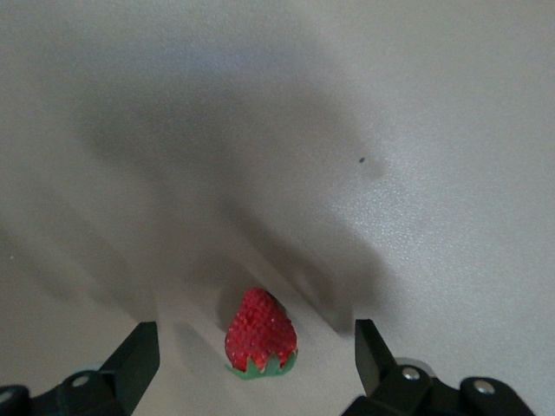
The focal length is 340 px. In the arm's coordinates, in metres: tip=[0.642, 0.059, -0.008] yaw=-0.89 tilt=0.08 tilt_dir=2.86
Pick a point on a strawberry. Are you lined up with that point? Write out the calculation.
Strawberry: pixel (261, 337)
Where the gripper would land: (257, 331)
Offset right in the picture ≈ 0.005 m
Offset up in the picture ≈ 0.010 m
Picture right, in the arm's axes = (cos(yaw), sin(yaw)) = (cos(-0.89), sin(-0.89)) = (0.629, -0.777)
Picture up, in the arm's axes = (-sin(yaw), cos(yaw)) = (0.777, 0.629)
Move = offset right × picture right + offset up × picture up = 0.005 × (0.629, -0.777) + 0.010 × (0.777, 0.629) = (0.011, 0.002) m
Goal = tip + move = (0.642, 0.059) + (0.011, 0.002) = (0.653, 0.061) m
Length of the move = √(0.011² + 0.002²) = 0.011 m
Lined up (within 0.02 m)? 0.011 < 0.02, so yes
